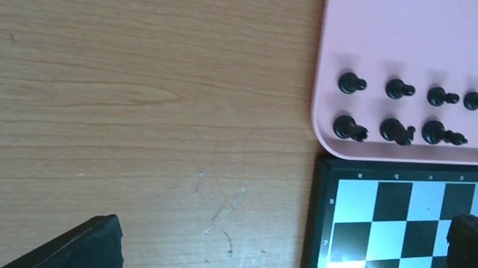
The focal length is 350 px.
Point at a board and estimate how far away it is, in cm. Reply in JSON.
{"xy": [377, 247], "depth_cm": 27.2}
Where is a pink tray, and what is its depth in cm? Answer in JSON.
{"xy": [463, 36], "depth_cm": 28.5}
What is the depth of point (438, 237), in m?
0.289
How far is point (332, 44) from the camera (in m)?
0.252
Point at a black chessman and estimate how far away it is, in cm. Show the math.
Position in the image: (435, 133)
Endpoints: (422, 131), (461, 134)
Apparent size = sqrt((461 - 422)**2 + (134 - 131)**2) = 39 px
True size ~ 3.0 cm
Depth = focal length * true size / apparent size = 350 * 3.0 / 39 = 26.9 cm
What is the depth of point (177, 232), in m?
0.240
